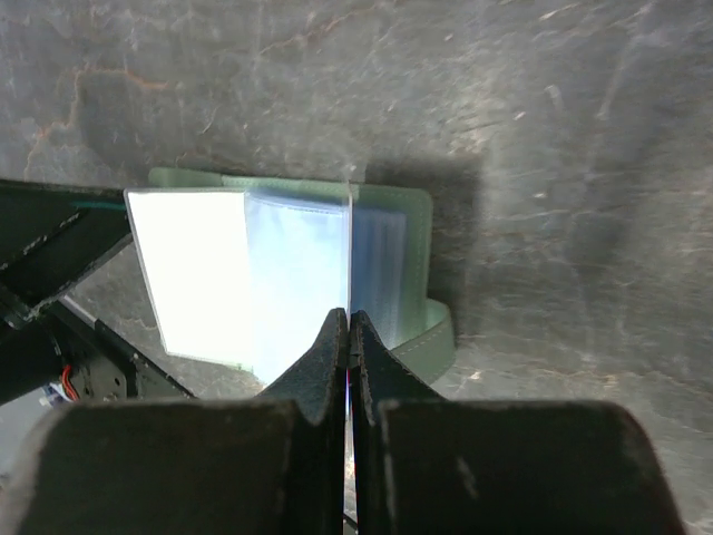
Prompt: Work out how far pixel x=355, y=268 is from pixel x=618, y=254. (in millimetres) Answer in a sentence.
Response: Between pixel x=355, y=268 and pixel x=618, y=254, the distance is 87 millimetres.

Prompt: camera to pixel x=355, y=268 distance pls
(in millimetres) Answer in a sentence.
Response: From where the picture was taken, pixel x=355, y=268 is about 165 millimetres away.

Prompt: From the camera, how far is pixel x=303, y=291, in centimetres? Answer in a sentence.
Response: From the viewpoint of this photo, pixel x=303, y=291 is 19.0 centimetres away.

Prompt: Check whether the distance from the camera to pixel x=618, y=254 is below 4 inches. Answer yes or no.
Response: No.

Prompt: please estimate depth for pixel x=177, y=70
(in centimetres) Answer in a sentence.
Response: From where the picture was taken, pixel x=177, y=70 is about 20.6 centimetres away.

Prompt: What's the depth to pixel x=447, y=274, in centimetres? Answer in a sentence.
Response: Pixel x=447, y=274 is at a depth of 16.4 centimetres.

